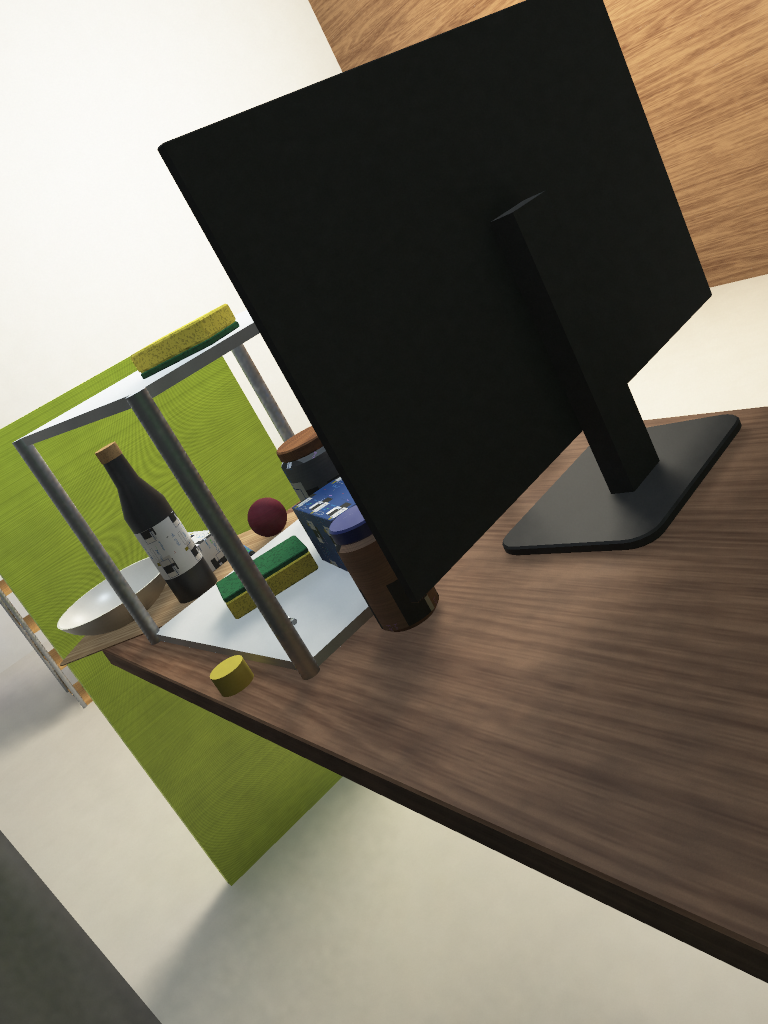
The 3D distance between the bowl @ x=109, y=599 and the sponge @ x=275, y=570 comes to 43.6 cm.
The 3D distance between the spot at x=681, y=387 and the cylinder @ x=231, y=676 comes to 230.0 cm.
The 3D distance between the monitor @ x=468, y=282 and the spot at x=245, y=781 comes to 122.2 cm.
The 3D distance between the spot at x=491, y=556 and the spot at x=367, y=579 comes to 14.0 cm.
The 3D distance between the spot at x=677, y=196 and the spot at x=604, y=497 comes to 313.9 cm.
From where the picture was taken, the spot at x=161, y=514 is about 111.6 cm away.
The camera is separated from the cylinder @ x=231, y=676 by 82.4 cm.
